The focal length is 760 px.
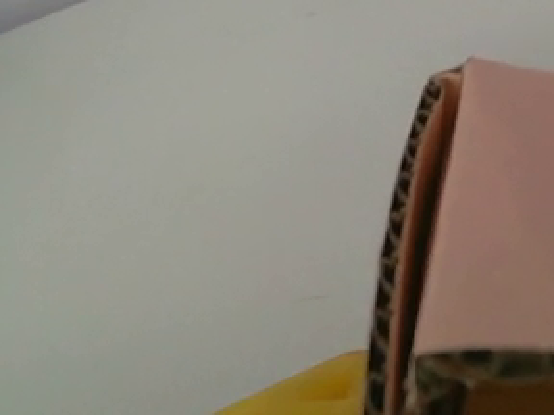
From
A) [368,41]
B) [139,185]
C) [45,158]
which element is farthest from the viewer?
[45,158]

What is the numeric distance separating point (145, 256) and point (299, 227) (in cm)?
9.7

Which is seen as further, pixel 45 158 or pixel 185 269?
pixel 45 158

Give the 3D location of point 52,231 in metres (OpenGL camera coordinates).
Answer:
(-0.132, -0.013, -0.477)

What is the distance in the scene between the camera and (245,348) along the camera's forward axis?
1.179 ft

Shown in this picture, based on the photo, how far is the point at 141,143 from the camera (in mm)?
468

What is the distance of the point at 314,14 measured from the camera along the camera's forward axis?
0.432m

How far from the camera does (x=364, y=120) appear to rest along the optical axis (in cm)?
37.7

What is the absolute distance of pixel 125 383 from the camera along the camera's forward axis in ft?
1.284

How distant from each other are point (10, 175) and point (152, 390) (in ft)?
0.719

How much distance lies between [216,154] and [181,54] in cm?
9.5

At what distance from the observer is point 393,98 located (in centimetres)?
37.2

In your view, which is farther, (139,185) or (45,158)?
(45,158)

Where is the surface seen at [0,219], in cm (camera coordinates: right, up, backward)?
(-17.4, -0.6, -51.3)

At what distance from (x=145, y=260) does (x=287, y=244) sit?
0.298 feet

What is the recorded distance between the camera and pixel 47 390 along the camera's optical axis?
0.421 metres

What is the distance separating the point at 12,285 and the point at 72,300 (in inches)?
2.21

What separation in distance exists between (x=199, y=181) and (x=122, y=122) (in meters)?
0.092

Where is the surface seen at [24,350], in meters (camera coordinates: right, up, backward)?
(-0.136, -0.076, -0.444)

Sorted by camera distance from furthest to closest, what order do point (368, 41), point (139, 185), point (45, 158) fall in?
point (45, 158), point (139, 185), point (368, 41)

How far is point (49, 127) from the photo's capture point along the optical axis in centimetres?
53.0

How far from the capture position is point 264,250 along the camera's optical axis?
378mm
